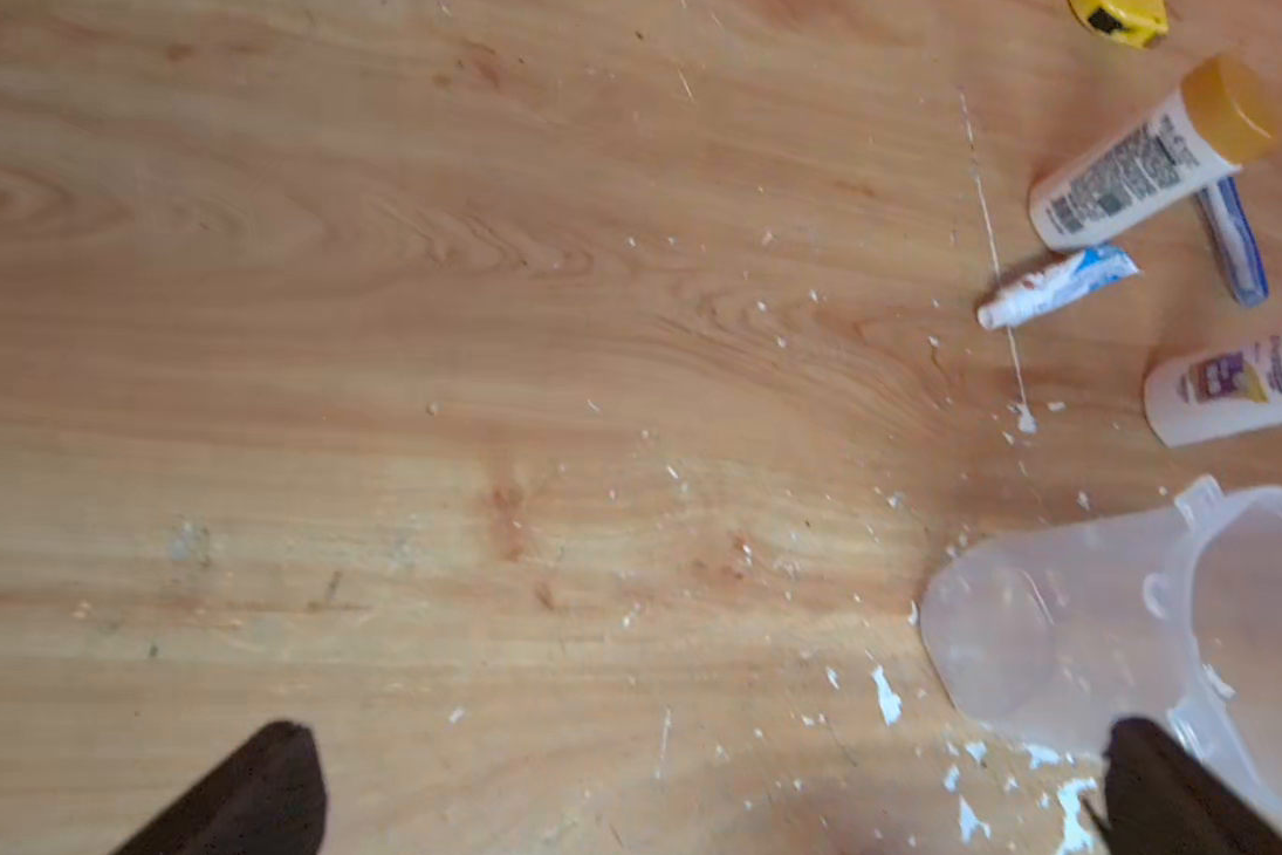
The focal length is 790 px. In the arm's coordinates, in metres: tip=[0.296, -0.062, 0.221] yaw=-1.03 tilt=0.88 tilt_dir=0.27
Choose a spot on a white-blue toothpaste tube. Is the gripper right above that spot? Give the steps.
White-blue toothpaste tube: at (1056, 285)
Going straight down, the gripper lands at: (525, 681)
Gap right in the picture ≈ 0.241 m
Gap up in the picture ≈ 0.166 m
Picture right, in the arm's axes = (cos(yaw), sin(yaw)) = (cos(-1.03), sin(-1.03)) = (0.515, -0.857)
Picture up, in the arm's axes = (-sin(yaw), cos(yaw)) = (0.857, 0.515)
Move = gap right × picture right + gap up × picture up = 0.241 × (0.515, -0.857) + 0.166 × (0.857, 0.515) = (0.266, -0.121) m
New position = tip + move = (0.296, -0.062) + (0.266, -0.121) = (0.562, -0.183) m
Length of the move = √(0.266² + (-0.121)²) = 0.292 m
Lined up (within 0.02 m)? 0.292 ≥ 0.02, so no
